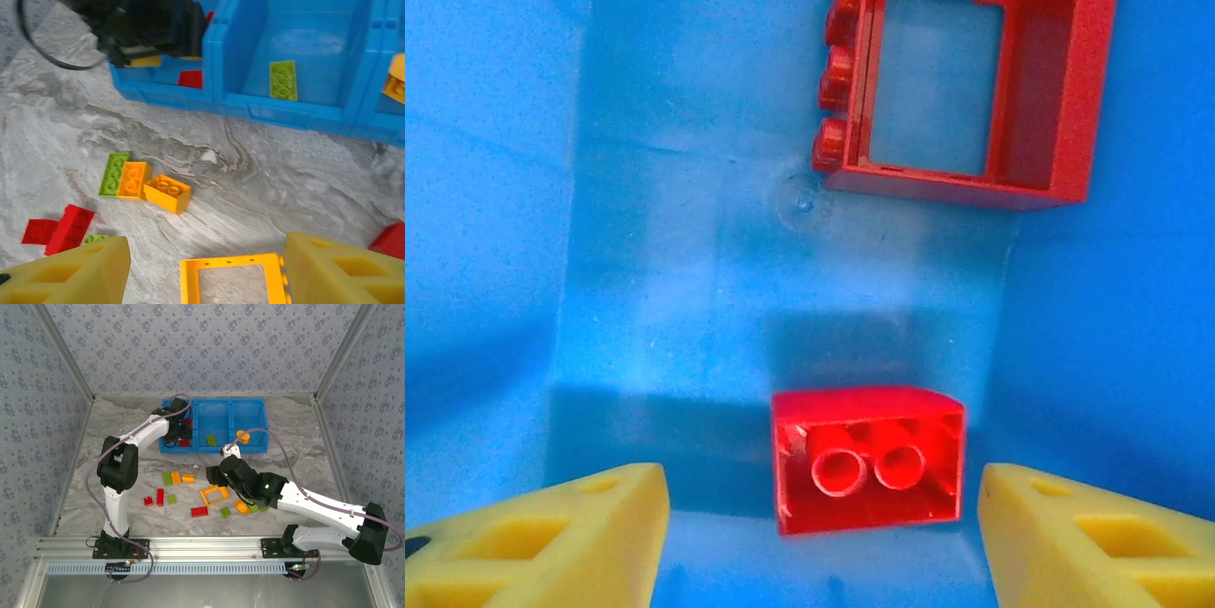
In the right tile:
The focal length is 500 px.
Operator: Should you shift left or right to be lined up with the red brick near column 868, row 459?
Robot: It's right for the red brick near column 868, row 459.
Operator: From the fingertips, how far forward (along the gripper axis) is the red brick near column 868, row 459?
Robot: Approx. 2.7 centimetres.
